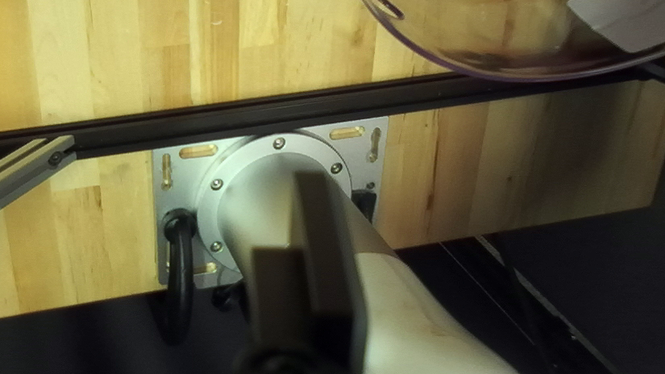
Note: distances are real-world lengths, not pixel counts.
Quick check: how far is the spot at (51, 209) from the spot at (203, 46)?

approximately 0.162 m

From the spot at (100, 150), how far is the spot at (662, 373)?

approximately 0.564 m

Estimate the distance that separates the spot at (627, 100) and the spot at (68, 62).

approximately 0.467 m

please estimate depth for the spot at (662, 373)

approximately 0.837 m

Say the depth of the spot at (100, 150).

approximately 0.590 m

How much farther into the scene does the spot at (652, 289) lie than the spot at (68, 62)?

approximately 0.280 m

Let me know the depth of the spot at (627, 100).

approximately 0.763 m

